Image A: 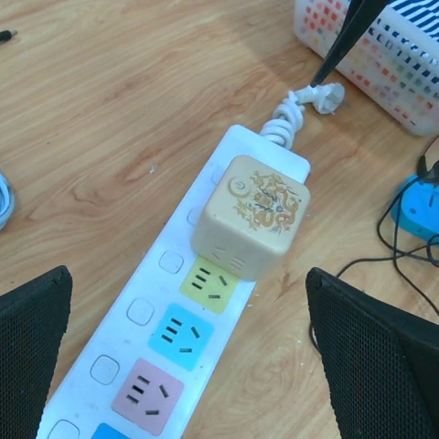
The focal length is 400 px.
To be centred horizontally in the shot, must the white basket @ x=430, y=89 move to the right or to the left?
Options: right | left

left

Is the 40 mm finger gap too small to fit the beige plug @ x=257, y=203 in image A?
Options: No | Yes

Yes

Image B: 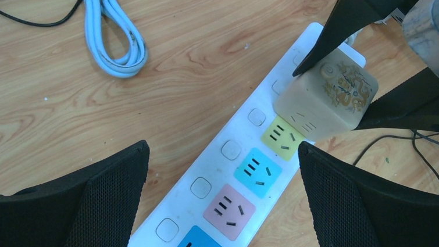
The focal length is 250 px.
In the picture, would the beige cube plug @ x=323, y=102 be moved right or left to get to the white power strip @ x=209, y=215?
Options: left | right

left

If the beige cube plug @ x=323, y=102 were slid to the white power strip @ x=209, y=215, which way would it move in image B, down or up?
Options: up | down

down

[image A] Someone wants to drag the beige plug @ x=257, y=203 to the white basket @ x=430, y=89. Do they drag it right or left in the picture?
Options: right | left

right

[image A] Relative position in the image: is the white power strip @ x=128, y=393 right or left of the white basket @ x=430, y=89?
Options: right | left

left

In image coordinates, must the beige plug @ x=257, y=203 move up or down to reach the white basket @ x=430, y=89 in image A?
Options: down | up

up

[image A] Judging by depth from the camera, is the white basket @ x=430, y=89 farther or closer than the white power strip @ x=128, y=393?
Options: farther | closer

farther

